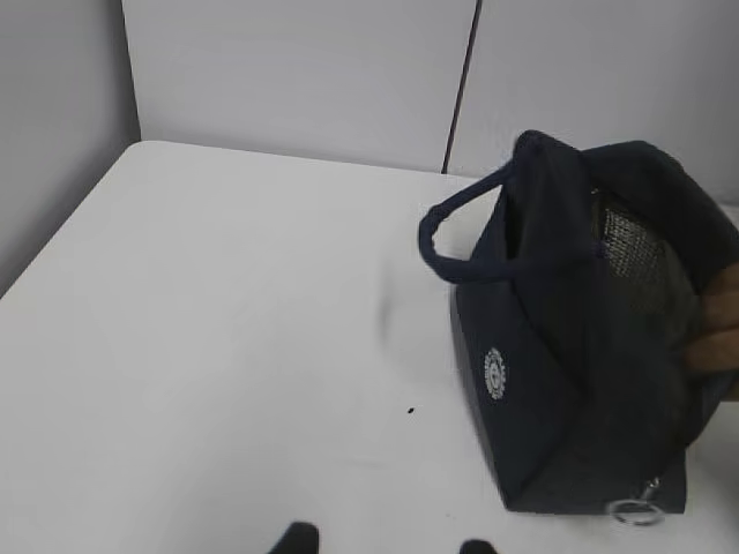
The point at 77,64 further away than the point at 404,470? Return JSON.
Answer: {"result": true}
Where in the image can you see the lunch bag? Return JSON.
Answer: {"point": [543, 382]}
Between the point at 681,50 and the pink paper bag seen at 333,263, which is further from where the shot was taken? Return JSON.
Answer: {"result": null}
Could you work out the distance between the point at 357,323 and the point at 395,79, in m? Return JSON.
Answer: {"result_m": 0.290}
